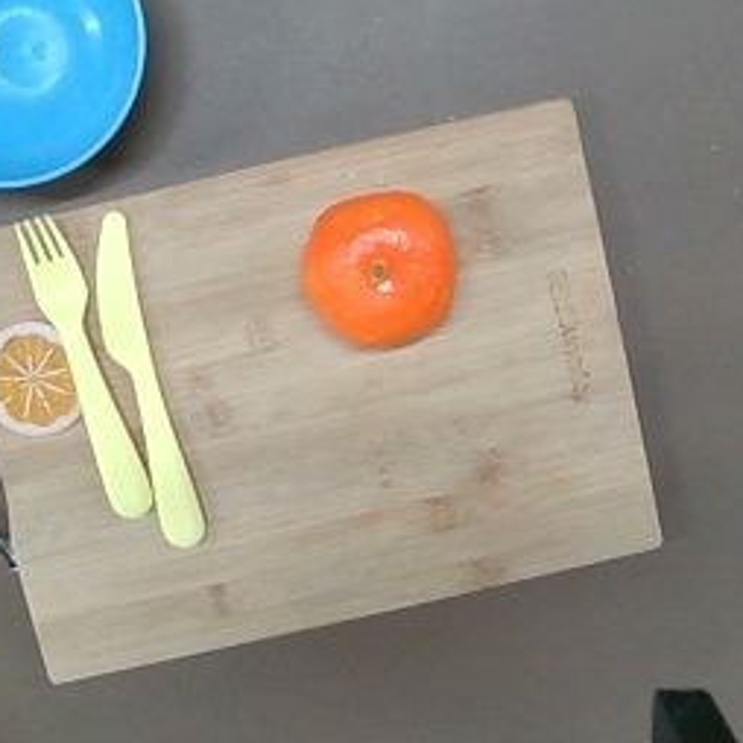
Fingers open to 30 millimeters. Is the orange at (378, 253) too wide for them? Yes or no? yes
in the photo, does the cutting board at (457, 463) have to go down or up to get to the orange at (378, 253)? up
